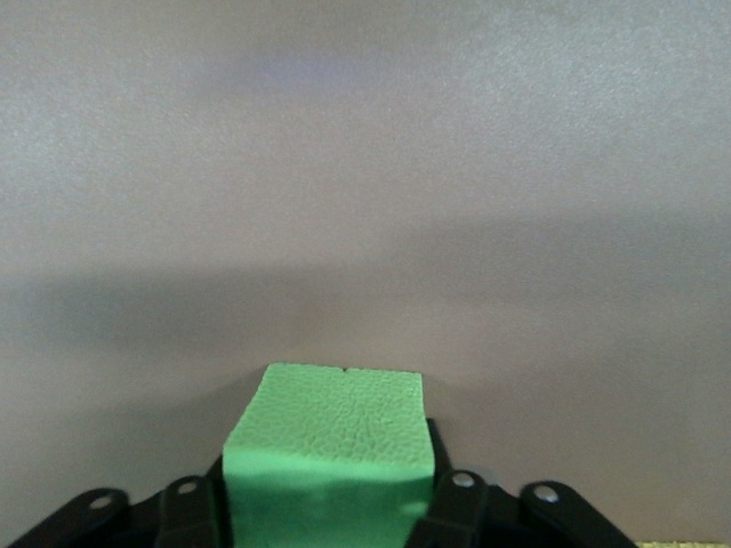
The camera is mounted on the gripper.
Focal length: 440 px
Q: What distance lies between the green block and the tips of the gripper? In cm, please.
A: 4.7 cm.
